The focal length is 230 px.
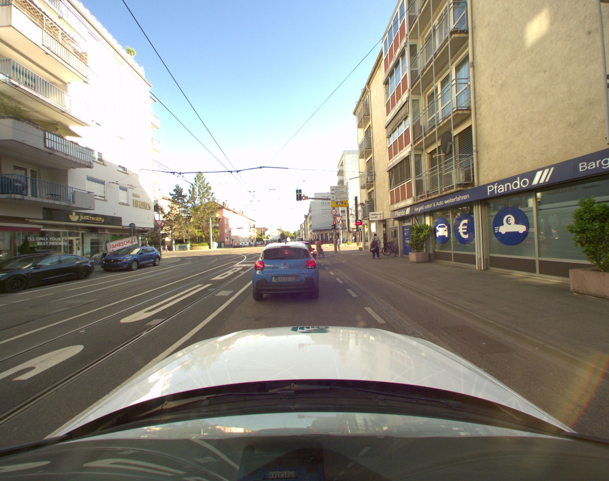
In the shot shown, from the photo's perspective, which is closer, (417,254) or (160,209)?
(417,254)

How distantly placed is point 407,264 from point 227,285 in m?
7.97

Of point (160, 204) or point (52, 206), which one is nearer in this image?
point (52, 206)

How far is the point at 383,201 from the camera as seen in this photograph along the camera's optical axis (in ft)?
56.6

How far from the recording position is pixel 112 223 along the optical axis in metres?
18.9

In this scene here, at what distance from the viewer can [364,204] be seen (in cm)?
2123

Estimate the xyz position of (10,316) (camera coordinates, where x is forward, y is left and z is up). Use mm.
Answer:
(5488, 6817, -1729)

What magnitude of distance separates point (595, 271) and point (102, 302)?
11.3 meters

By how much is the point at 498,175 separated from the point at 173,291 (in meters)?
11.1

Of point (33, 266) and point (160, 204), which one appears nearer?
point (33, 266)

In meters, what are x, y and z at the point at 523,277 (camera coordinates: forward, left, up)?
(6.53, -6.22, -1.02)

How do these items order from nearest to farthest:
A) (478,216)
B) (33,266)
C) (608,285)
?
(608,285)
(478,216)
(33,266)

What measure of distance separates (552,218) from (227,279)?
10.5 meters

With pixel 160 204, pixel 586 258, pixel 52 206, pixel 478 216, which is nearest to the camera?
pixel 586 258

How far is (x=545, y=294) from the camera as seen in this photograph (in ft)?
15.9

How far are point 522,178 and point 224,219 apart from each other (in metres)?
71.6

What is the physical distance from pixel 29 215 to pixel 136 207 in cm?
888

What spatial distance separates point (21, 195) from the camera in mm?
12815

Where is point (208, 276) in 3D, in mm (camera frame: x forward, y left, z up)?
(10674, 4393, -1604)

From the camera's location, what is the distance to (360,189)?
2076cm

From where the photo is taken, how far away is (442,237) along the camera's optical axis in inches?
417

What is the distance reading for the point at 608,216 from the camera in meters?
4.33

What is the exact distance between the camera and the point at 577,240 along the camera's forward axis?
469 centimetres
